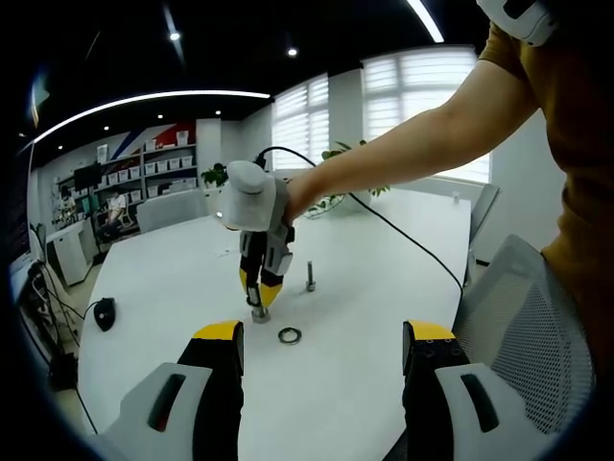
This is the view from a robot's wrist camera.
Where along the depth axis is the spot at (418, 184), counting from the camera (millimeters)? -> 2173
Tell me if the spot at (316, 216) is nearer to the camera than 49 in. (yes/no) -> yes
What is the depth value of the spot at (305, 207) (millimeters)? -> 262
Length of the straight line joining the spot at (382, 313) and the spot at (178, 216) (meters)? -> 1.320
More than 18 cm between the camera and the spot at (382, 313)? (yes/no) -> yes
